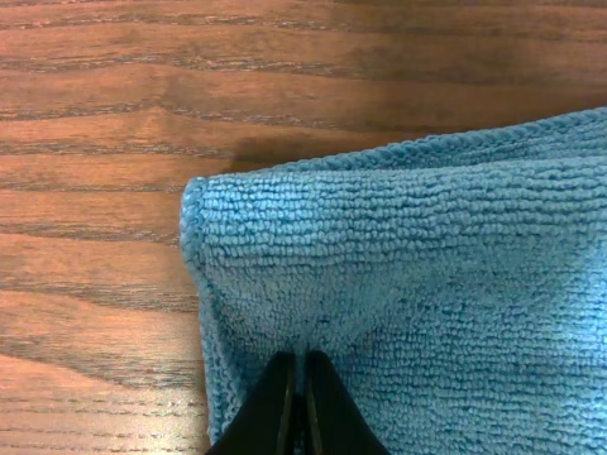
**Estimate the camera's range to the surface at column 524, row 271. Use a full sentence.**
Along the camera's viewing axis, the surface at column 524, row 271 is 8.5 centimetres out.

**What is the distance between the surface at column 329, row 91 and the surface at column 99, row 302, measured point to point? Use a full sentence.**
The surface at column 99, row 302 lies at a distance from the surface at column 329, row 91 of about 7.7 centimetres.

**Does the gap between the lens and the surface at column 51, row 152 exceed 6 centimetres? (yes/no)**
yes

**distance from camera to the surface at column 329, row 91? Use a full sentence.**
The distance from the camera to the surface at column 329, row 91 is 9.9 centimetres.

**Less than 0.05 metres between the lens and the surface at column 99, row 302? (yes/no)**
no

